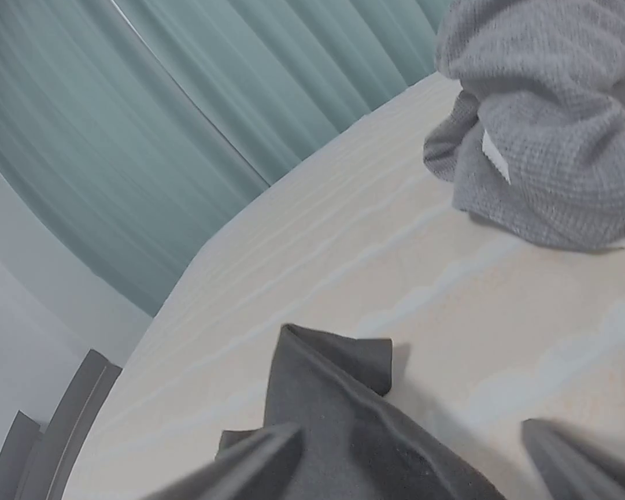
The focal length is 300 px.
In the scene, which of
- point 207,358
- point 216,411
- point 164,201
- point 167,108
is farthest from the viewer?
point 164,201

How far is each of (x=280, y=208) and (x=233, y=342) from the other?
0.43 metres

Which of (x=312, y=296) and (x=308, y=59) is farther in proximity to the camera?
(x=308, y=59)

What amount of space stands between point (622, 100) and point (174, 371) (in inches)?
22.18

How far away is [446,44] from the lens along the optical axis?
0.551 ft

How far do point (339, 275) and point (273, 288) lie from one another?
119mm

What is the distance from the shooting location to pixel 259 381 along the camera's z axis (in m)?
0.23

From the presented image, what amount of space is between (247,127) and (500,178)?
4.752 ft

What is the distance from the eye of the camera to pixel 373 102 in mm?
1226

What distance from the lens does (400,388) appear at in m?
0.12

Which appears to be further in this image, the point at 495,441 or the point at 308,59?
the point at 308,59

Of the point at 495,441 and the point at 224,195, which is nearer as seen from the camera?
the point at 495,441

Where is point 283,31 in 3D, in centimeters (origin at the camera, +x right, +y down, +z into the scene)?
(-17.4, -91.0, 114.7)

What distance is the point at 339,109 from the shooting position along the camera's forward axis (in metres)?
1.27

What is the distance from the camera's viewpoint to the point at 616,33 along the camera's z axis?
0.10m

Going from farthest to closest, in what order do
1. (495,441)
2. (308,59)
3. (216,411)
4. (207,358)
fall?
(308,59) > (207,358) > (216,411) > (495,441)

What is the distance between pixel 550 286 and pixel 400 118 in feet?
1.82

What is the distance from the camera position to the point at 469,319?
12.2 cm

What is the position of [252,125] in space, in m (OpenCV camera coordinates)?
(-0.299, -0.578, 1.400)

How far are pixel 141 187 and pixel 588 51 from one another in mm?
2029

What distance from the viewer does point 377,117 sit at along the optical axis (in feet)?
2.56

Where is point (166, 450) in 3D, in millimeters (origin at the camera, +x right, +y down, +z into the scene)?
(-165, 198, 272)

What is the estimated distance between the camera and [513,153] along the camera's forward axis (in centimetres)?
10.3
